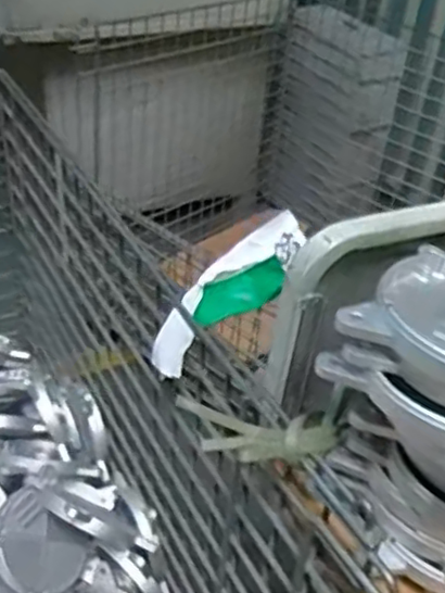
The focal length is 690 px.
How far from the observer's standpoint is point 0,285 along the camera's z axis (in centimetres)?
134.7

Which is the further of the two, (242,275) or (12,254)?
(12,254)

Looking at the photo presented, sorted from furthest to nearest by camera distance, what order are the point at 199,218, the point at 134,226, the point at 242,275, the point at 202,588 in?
the point at 199,218, the point at 134,226, the point at 202,588, the point at 242,275

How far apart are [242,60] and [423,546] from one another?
1.70 meters

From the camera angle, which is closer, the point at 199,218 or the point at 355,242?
the point at 355,242

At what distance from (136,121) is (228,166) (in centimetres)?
43.8

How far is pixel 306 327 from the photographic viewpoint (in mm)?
548

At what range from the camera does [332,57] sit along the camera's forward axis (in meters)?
2.08

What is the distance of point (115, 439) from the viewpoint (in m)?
1.01

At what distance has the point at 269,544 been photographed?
0.63 m

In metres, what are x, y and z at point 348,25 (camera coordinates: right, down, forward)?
(0.369, -0.791, 2.013)

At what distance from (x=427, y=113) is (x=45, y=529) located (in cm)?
177.6

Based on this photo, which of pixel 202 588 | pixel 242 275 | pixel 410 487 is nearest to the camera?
pixel 410 487

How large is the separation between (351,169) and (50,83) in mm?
1013

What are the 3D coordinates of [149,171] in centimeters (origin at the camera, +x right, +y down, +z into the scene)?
(-20.4, -34.9, 191.7)

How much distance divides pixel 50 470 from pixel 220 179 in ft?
4.48

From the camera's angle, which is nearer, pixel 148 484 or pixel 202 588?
pixel 202 588

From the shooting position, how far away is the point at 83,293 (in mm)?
1042

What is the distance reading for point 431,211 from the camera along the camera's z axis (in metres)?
0.56

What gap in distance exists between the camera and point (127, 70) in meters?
1.67

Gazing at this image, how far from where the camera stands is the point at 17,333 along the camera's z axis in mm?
1419

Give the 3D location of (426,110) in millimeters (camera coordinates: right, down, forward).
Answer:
(641, -587, 2172)

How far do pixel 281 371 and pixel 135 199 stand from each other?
143.0 cm
